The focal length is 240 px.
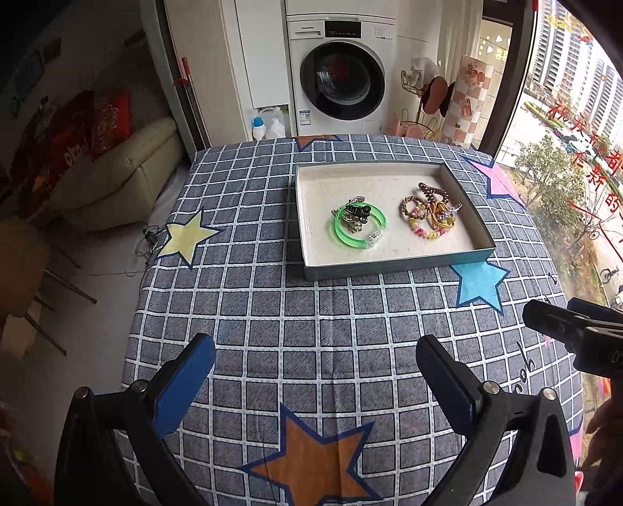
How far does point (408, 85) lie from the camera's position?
1.012 meters

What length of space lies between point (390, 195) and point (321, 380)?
1.020 feet

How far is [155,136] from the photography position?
0.861 metres

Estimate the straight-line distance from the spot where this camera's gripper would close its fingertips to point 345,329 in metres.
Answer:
0.157

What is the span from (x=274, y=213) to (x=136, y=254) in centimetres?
112.5

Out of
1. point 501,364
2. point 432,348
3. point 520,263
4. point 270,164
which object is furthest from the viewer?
point 270,164

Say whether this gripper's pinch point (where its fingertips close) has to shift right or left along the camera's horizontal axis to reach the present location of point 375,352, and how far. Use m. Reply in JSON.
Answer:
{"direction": "right", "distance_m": 0.071}

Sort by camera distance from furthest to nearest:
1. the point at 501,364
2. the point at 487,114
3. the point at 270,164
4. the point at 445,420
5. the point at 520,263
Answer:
the point at 487,114 > the point at 270,164 > the point at 520,263 > the point at 501,364 > the point at 445,420

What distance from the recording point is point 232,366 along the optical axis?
0.256m

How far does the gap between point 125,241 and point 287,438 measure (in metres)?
1.443

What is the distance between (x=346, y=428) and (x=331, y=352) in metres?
0.091

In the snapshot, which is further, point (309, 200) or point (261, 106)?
point (261, 106)

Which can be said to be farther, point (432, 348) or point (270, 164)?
point (270, 164)

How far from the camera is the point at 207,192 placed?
0.422m

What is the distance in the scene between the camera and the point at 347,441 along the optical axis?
0.207 m

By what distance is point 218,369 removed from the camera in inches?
10.02

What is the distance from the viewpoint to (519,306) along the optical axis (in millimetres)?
268

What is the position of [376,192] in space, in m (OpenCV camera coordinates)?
(0.108, -0.127, 0.391)

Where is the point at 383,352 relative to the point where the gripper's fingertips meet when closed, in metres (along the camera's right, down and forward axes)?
(0.081, 0.065, 0.127)

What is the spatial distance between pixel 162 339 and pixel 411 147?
1.998ft

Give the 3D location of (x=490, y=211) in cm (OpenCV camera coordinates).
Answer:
(34.1, -10.5, 36.4)

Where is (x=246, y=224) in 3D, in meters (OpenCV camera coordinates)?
(-0.108, -0.067, 0.371)

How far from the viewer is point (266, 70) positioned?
103.2cm

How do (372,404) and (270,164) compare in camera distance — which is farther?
(270,164)

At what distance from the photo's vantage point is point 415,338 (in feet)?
0.867

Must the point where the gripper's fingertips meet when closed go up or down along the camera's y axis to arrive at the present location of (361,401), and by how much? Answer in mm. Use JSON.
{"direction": "down", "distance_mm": 114}

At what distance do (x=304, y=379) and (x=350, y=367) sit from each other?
53mm
